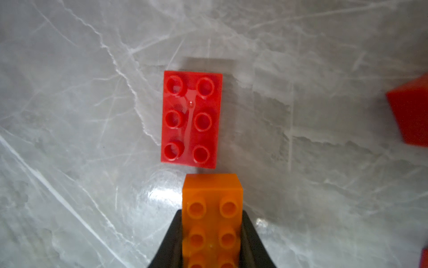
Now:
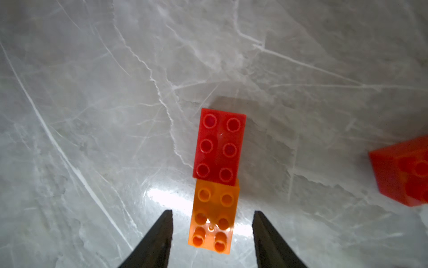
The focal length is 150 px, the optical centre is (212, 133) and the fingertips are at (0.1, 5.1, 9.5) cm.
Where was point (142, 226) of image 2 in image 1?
[121, 226]
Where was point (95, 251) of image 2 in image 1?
[74, 261]
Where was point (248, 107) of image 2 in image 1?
[225, 60]
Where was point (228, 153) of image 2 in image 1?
[201, 126]
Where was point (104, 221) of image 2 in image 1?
[78, 226]
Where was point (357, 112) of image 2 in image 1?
[366, 42]
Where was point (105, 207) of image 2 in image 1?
[75, 210]
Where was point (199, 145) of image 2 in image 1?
[164, 120]
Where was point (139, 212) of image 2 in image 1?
[115, 210]
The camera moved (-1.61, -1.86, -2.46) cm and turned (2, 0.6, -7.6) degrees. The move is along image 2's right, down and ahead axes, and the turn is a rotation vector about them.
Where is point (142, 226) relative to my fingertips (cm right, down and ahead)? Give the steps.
Same point in image 1: (121, 226)
Lens distortion: small
With the camera's turn undone = (121, 226) rotated by (-2, -0.6, 7.6) degrees = (105, 221)
Shift in x = 105 - 142 = -37 px
Pixels from centre = 105 - 212 = -107 px
Depth = (focal length * move right - pixels from centre * move ahead) / shift = (150 * (-1.61) - (-107) * (-2.46)) / (-37) = (-241.5 - 263.22) / (-37) = -504.72 / (-37) = 13.6 cm
Right of the camera: about -6.4 cm
Down from the camera: about 7.9 cm
From the fingertips = (right, down, depth) - fingertips = (-6.4, 7.9, 13.6) - (0.1, 5.1, 9.5) = (-6.5, 2.8, 4.1) cm
Is that point where the fingertips would close? no
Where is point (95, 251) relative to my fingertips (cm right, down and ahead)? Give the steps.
Same point in image 1: (74, 261)
Lens distortion: small
With the camera's turn undone = (74, 261) rotated by (-2, -0.6, 7.6) degrees = (50, 251)
Shift in x = 50 - 95 = -45 px
Pixels from centre = 50 - 212 = -162 px
Depth = (focal length * move right - pixels from centre * move ahead) / shift = (150 * (-1.61) - (-162) * (-2.46)) / (-45) = (-241.5 - 398.52) / (-45) = -640.02 / (-45) = 14.2 cm
Right of the camera: about -11.1 cm
Down from the camera: about 10.4 cm
From the fingertips = (right, down, depth) - fingertips = (-11.1, 10.4, 14.2) - (0.1, 5.1, 9.5) = (-11.2, 5.3, 4.7) cm
Is that point where the fingertips would close? no
